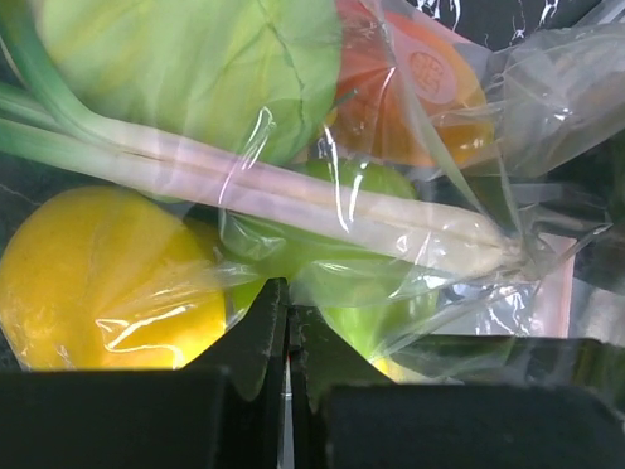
Question: What's the 3D distance pixel (537,27) to pixel (282,330)?
1. 61.6cm 2. 40.3cm
Answer: 2.

Question: How much farther from the camera is pixel (125,328) than pixel (282,330)?
Answer: 3.2cm.

Question: Straight-line distance, pixel (313,400) to pixel (125,328)?
1. 10.7cm 2. 21.8cm
Answer: 1.

Question: How much extra depth does pixel (537,27) have over pixel (98,257)?
1. 107.2cm 2. 26.6cm 3. 13.2cm 4. 53.4cm
Answer: 2.

